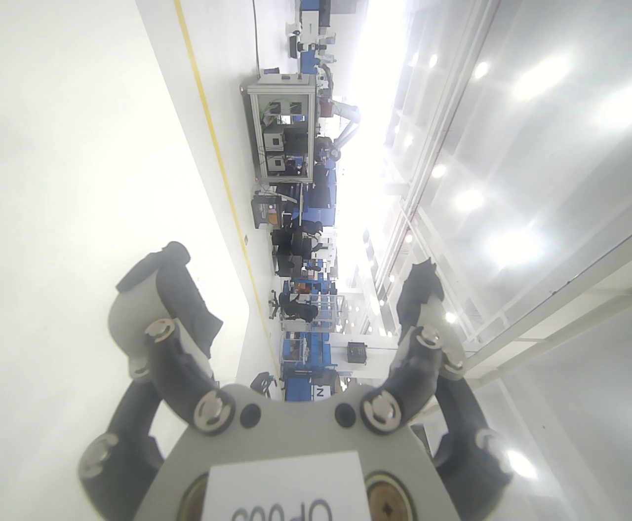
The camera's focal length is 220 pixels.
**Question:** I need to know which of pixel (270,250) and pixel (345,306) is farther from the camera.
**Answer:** pixel (345,306)

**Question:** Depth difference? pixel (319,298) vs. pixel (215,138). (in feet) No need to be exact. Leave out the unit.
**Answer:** 16

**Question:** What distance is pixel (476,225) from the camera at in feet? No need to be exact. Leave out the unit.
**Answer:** 18

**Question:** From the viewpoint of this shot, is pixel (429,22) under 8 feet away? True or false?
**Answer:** False.

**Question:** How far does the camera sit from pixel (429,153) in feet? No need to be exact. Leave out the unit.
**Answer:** 21

